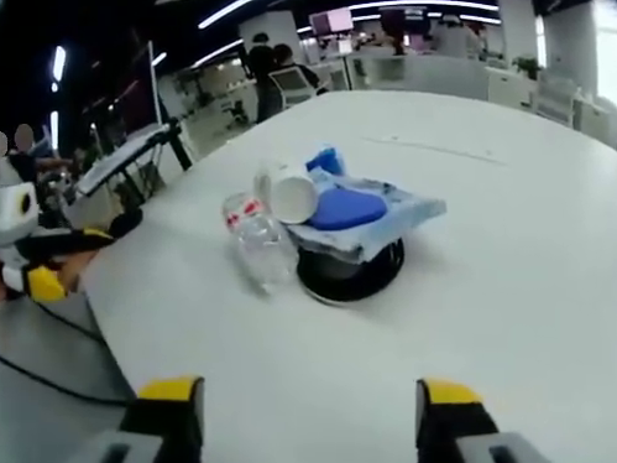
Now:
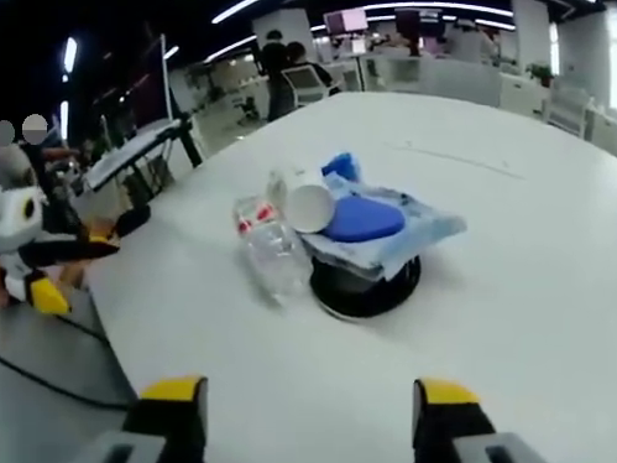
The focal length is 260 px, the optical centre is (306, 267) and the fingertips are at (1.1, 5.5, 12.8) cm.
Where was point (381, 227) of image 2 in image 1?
[363, 214]
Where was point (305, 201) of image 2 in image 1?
[289, 193]
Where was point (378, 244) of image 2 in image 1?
[361, 229]
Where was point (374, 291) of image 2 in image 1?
[358, 276]
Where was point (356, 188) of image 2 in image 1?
[341, 181]
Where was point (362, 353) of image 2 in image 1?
[349, 336]
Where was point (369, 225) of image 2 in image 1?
[351, 213]
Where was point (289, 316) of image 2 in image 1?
[278, 304]
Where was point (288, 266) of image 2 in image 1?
[275, 255]
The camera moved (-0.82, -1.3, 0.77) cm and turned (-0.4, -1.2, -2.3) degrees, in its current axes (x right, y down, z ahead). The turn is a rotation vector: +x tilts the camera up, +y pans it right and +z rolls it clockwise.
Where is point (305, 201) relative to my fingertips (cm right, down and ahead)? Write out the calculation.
Match in image 1: (289, 193)
Lens distortion: too large to triangulate
Depth ≈ 25.2 cm
Right of the camera ≈ -0.2 cm
Down from the camera ≈ -6.6 cm
From the fingertips = (right, down, depth) - fingertips = (-0.2, -6.6, 25.2) - (1.1, 5.5, 12.8) = (-1.3, -12.1, 12.4) cm
Would closing now pinch that exact spot? no
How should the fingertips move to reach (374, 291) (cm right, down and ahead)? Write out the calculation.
Match in image 1: (358, 276)
Lens distortion: small
Corrected for the turn = (358, 276) rotated by (0.4, 1.2, 2.3) degrees = (363, 276)
Parallax in y = 276 - 291 = -15 px
Pixels from centre = 276 - 267 = 9 px
Depth = (focal length * move down - pixels from centre * move ahead) / parallax = (260 * (-1.3) - 9 * 0.77) / (-15) = (-338 - 6.93) / (-15) = -344.93 / (-15) = 23.0 cm
Right of the camera = (x - centre x) * depth / focal length = (374 - 306) * 23.0 / 260 = 6.0 cm
Down from the camera = (y - centre y) * depth / focal length = (291 - 267) * 23.0 / 260 = 2.1 cm
From the fingertips = (right, down, depth) - fingertips = (6.0, 2.1, 23.0) - (1.1, 5.5, 12.8) = (4.9, -3.4, 10.2) cm
Would closing now pinch that exact spot? no
